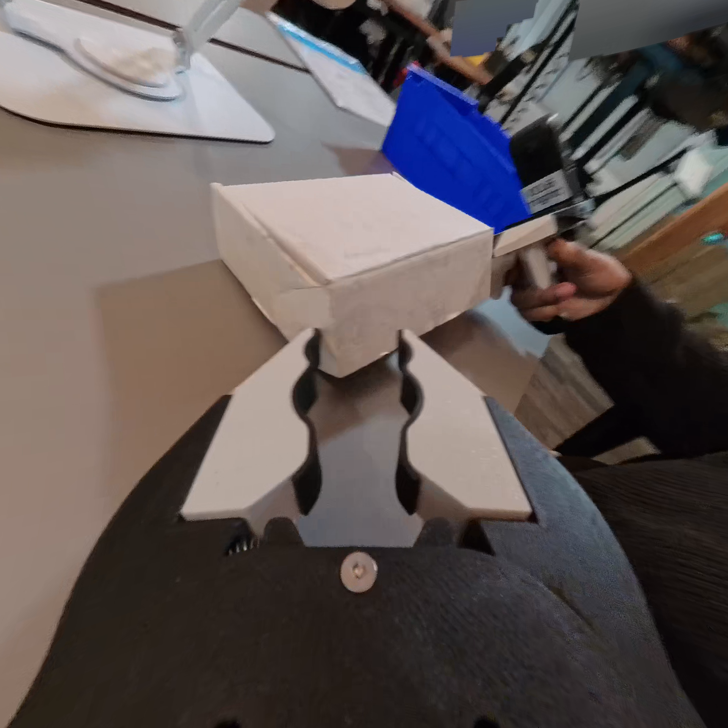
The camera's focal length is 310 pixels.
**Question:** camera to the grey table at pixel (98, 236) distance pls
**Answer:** Maybe 18.0 centimetres.

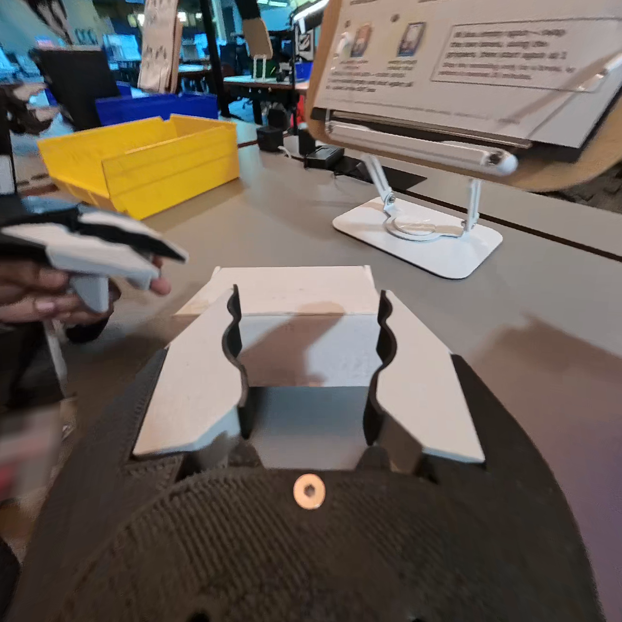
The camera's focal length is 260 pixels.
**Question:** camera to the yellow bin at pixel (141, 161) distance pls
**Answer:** Maybe 41.4 centimetres.

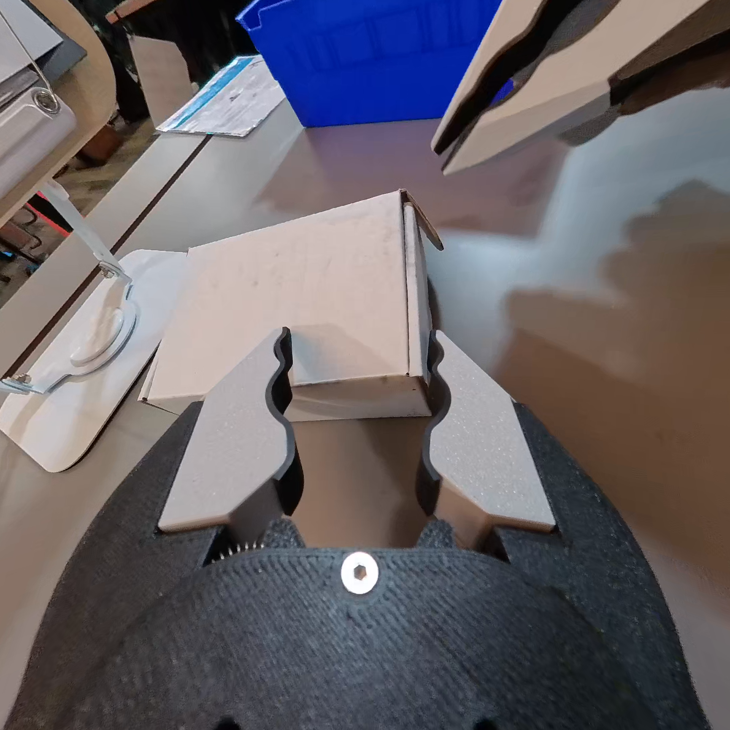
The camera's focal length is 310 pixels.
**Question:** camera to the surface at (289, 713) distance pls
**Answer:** Maybe 3.7 centimetres.

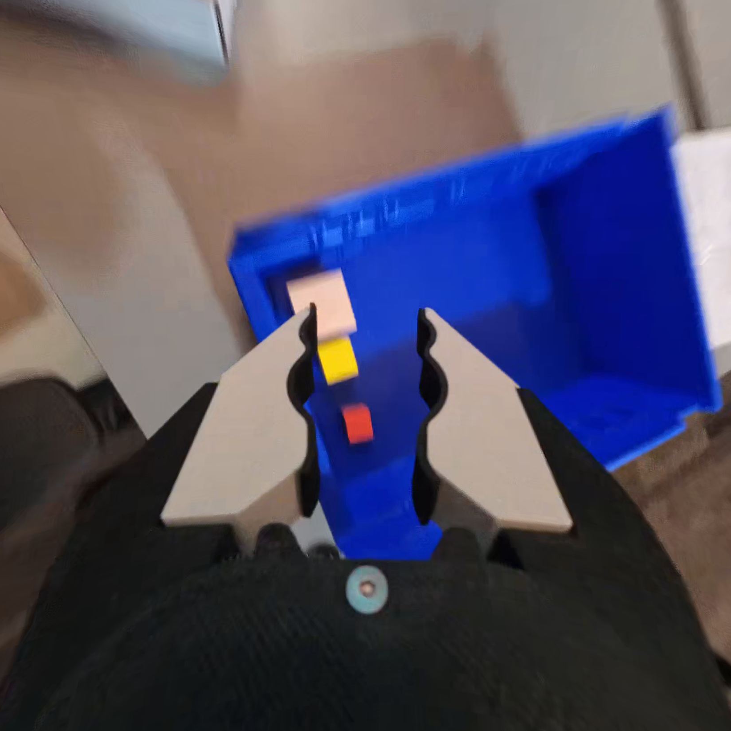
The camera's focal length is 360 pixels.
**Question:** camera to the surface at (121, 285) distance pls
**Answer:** Maybe 25.1 centimetres.

